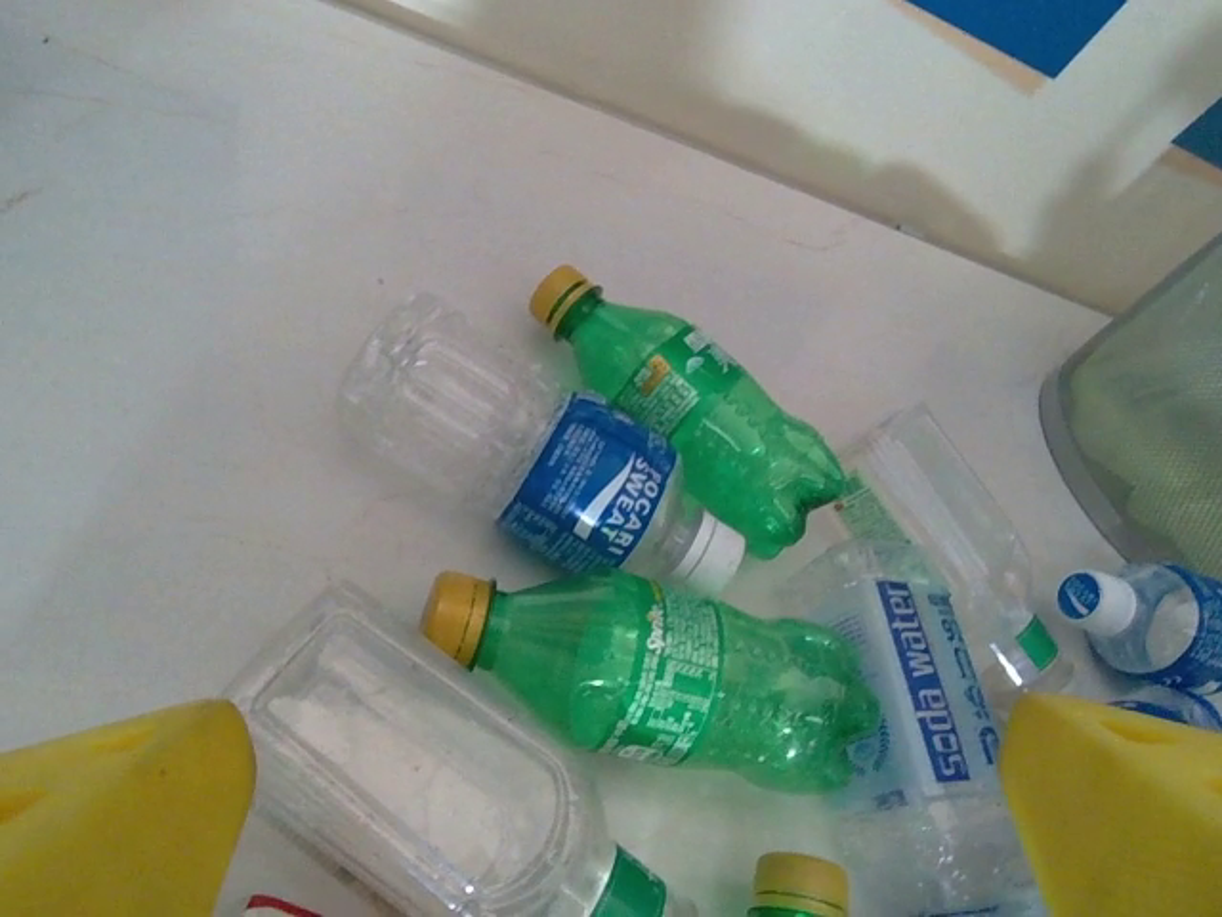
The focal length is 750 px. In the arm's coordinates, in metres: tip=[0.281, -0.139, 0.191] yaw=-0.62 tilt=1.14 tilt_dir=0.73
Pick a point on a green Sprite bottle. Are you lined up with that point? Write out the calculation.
Green Sprite bottle: at (795, 883)
Going straight down, the gripper lands at: (409, 873)
Gap right in the image ≈ 0.123 m
Gap up in the image ≈ 0.004 m
Image right, in the arm's axes = (cos(yaw), sin(yaw)) = (cos(-0.62), sin(-0.62)) = (0.814, -0.581)
Image up, in the arm's axes = (-sin(yaw), cos(yaw)) = (0.581, 0.814)
Move = gap right * image right + gap up * image up = 0.123 * (0.814, -0.581) + 0.004 * (0.581, 0.814) = (0.102, -0.068) m
Goal = tip + move = (0.281, -0.139) + (0.102, -0.068) = (0.383, -0.207) m
Distance to move = sqrt(0.102^2 + (-0.068)^2) = 0.123 m
Lined up (within 0.02 m)? 0.123 >= 0.02, so no
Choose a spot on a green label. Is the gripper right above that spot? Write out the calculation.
Green label: at (676, 673)
Going straight down, the gripper lands at: (409, 873)
Gap right in the image ≈ 0.073 m
Gap up in the image ≈ 0.058 m
Image right, in the arm's axes = (cos(yaw), sin(yaw)) = (cos(-0.62), sin(-0.62)) = (0.814, -0.581)
Image up, in the arm's axes = (-sin(yaw), cos(yaw)) = (0.581, 0.814)
Move = gap right * image right + gap up * image up = 0.073 * (0.814, -0.581) + 0.058 * (0.581, 0.814) = (0.093, 0.005) m
Goal = tip + move = (0.281, -0.139) + (0.093, 0.005) = (0.374, -0.134) m
Distance to move = sqrt(0.093^2 + 0.005^2) = 0.093 m
Lined up (within 0.02 m)? 0.093 >= 0.02, so no
